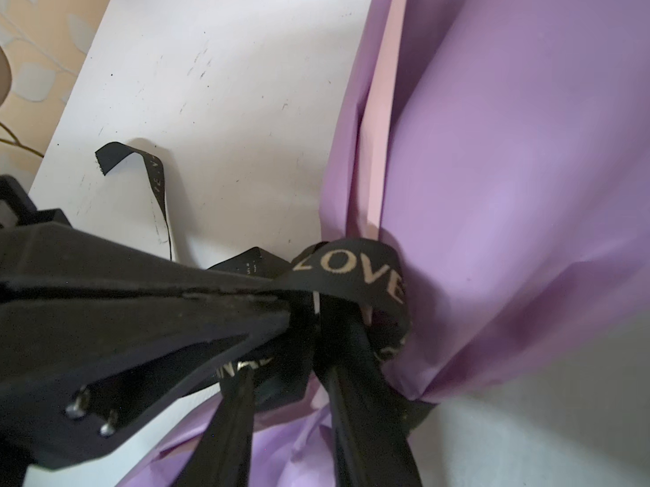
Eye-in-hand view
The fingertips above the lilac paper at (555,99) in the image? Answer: no
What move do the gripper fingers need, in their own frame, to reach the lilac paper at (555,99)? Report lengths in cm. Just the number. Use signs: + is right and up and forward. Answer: +6.2, +7.9, +1.0
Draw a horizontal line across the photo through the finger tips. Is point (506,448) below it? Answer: yes
